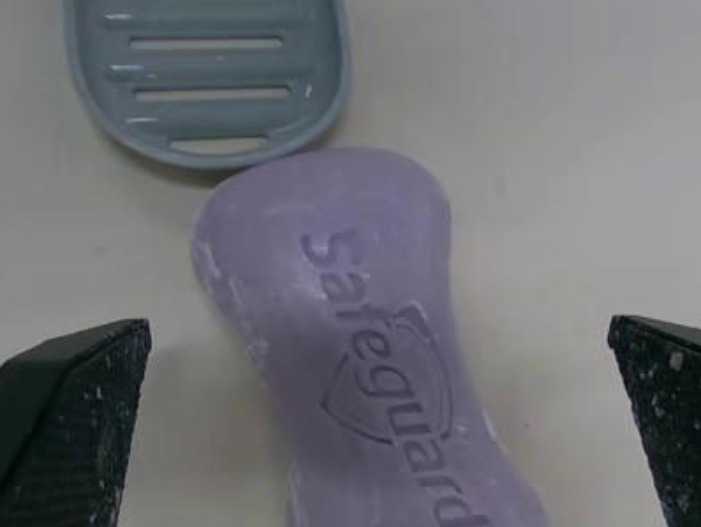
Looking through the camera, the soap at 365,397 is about 10.5cm away.
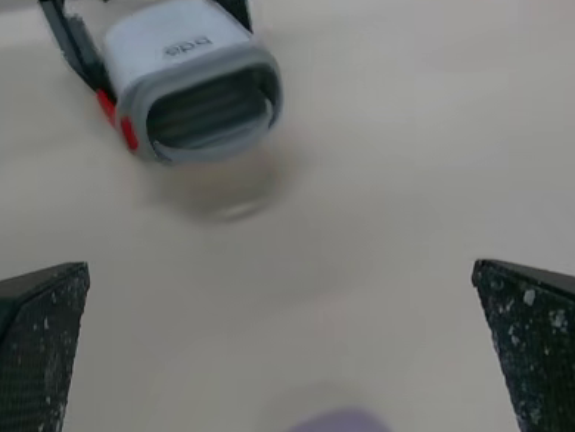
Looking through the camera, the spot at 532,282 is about 8.8cm away.
